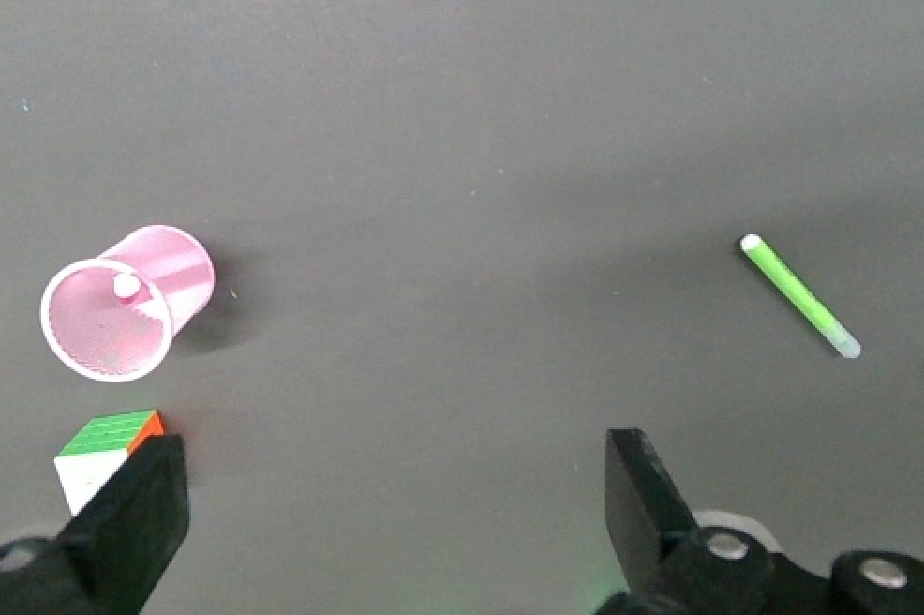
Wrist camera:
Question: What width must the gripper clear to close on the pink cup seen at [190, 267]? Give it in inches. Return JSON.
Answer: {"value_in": 3.3}

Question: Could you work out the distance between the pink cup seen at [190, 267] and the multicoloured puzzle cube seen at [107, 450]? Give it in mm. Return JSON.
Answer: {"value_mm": 160}

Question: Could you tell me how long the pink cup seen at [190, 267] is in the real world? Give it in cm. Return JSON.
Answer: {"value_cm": 12.5}

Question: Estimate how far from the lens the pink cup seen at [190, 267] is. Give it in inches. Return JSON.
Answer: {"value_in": 21.8}

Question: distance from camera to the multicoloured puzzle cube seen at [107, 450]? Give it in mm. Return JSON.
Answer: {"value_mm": 562}

